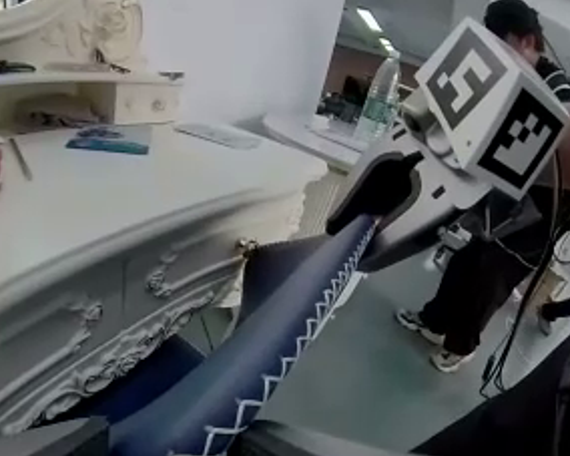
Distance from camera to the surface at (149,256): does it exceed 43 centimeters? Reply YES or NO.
NO

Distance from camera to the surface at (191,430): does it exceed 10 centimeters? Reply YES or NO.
NO

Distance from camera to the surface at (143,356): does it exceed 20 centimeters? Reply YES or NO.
YES

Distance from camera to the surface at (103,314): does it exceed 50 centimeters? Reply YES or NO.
NO

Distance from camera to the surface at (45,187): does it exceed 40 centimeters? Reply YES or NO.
NO

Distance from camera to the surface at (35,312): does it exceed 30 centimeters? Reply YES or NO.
NO

